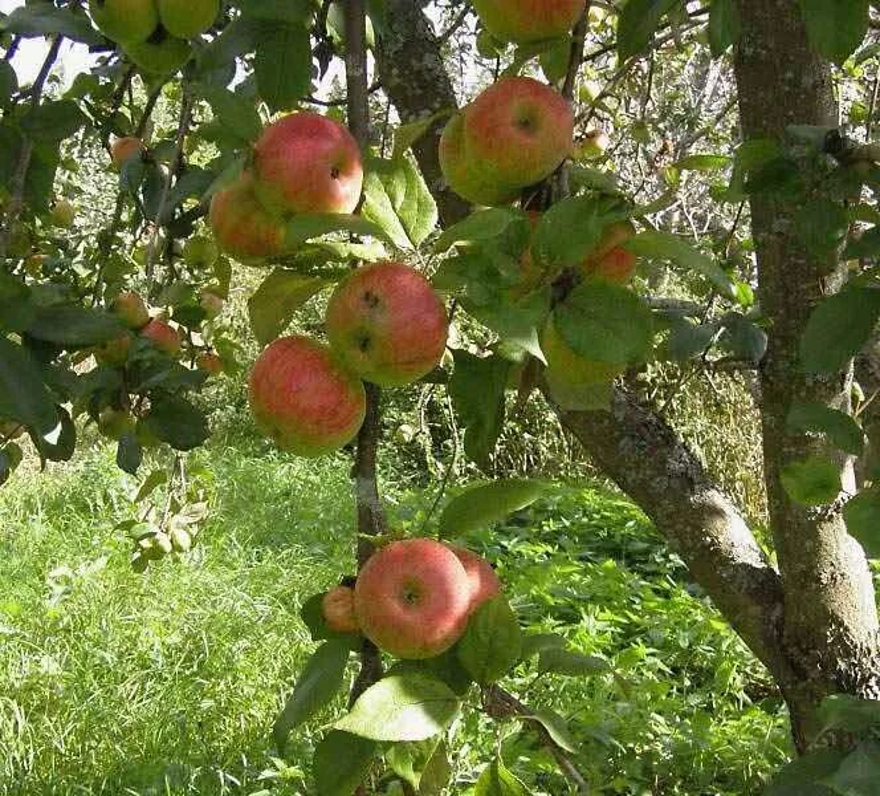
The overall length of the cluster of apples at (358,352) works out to 0.134 metres.
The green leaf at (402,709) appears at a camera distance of 0.906 metres.
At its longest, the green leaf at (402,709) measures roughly 0.070 metres.
